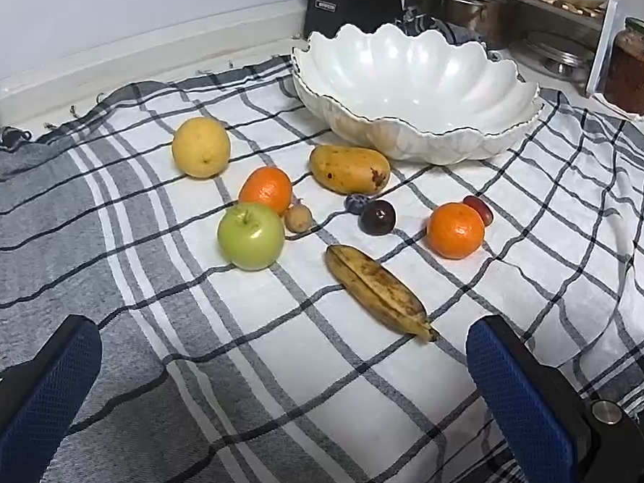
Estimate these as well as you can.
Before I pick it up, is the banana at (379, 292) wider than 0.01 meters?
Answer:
yes
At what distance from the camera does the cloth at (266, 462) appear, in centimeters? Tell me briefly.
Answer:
The cloth at (266, 462) is at a depth of 21.6 centimeters.
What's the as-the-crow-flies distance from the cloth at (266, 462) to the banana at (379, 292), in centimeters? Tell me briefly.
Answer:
distance from the cloth at (266, 462) to the banana at (379, 292) is roughly 13.0 centimeters
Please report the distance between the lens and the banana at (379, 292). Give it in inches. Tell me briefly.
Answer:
The banana at (379, 292) lies at roughly 11.2 inches from the camera.
